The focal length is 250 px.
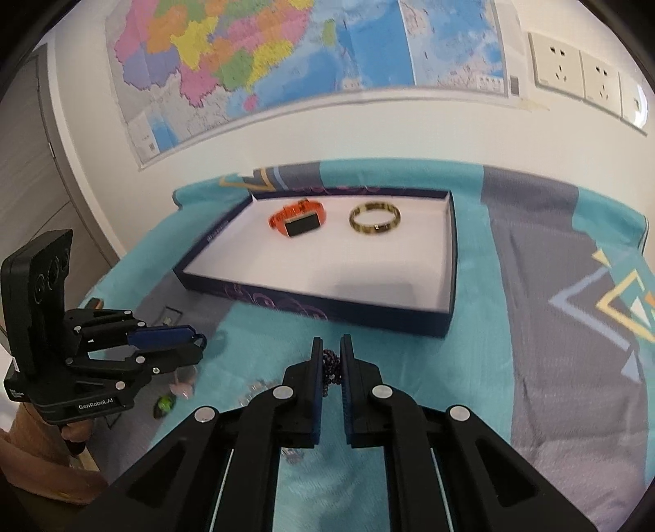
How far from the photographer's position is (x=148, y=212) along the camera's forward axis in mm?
666

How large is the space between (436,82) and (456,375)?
1.081ft

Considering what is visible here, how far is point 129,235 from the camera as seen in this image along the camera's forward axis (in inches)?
34.06

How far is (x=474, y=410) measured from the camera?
0.389ft

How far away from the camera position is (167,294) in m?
0.266

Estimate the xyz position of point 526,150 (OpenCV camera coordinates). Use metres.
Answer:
(0.264, -0.176, 0.226)

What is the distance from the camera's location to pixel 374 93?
0.266 m

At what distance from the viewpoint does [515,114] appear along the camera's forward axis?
0.203 m

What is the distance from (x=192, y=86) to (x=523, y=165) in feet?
1.896

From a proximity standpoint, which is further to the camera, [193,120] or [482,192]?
[193,120]

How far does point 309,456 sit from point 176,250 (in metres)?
0.359

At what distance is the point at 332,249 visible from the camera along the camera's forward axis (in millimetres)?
253

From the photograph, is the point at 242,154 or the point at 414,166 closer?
the point at 414,166

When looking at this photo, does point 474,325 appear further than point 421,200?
No

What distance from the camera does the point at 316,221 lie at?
0.921 feet

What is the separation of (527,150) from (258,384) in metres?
0.407

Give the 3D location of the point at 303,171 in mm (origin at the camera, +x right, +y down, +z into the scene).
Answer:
(-42, -175, 372)

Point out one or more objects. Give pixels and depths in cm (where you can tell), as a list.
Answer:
- watch (298, 219): 27.4 cm
- tray (328, 313): 18.5 cm
- purple beaded bracelet (330, 364)
